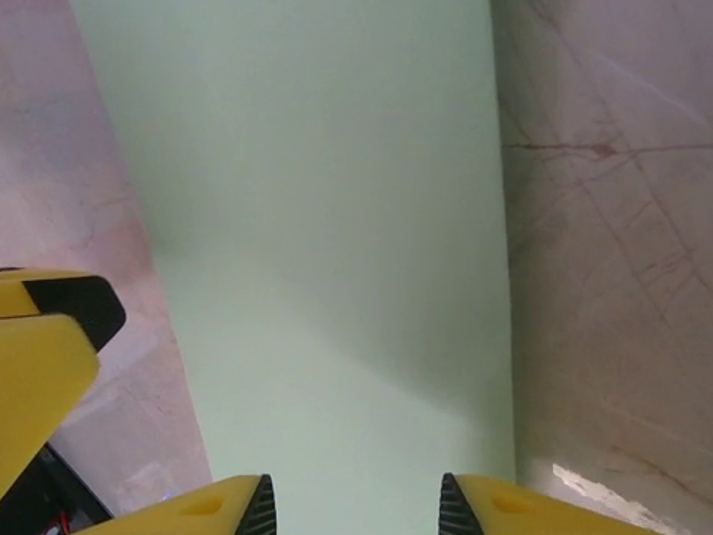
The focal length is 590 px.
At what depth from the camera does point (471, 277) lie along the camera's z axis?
0.302 feet

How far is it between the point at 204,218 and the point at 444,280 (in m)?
0.070

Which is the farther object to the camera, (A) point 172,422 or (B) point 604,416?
(A) point 172,422

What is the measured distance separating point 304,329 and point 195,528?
0.063 m

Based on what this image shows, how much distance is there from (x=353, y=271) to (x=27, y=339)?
0.208 ft

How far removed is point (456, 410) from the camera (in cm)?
10.6

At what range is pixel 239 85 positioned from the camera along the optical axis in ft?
0.372

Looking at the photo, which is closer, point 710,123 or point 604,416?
point 710,123

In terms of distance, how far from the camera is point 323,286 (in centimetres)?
11.9

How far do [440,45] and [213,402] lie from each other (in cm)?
13.4

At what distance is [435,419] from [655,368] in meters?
0.044

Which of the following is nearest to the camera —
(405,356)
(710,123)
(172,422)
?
(710,123)

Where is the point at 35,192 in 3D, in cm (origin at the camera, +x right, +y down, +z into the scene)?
(-12.3, -2.9, 22.2)

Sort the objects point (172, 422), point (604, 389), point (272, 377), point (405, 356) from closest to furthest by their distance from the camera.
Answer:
point (604, 389), point (405, 356), point (272, 377), point (172, 422)

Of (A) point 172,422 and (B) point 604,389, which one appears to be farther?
(A) point 172,422

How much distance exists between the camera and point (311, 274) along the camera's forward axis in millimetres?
120

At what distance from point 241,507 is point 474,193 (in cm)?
5.4

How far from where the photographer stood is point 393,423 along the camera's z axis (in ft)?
0.394

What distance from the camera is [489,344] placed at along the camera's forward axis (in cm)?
9.5

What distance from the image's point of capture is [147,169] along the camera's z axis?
0.498ft

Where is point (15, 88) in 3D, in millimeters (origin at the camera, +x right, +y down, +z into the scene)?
(-114, -60, 195)

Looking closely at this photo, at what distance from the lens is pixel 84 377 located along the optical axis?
0.389ft

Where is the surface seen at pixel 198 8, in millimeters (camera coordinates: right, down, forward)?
(-30, -50, 113)
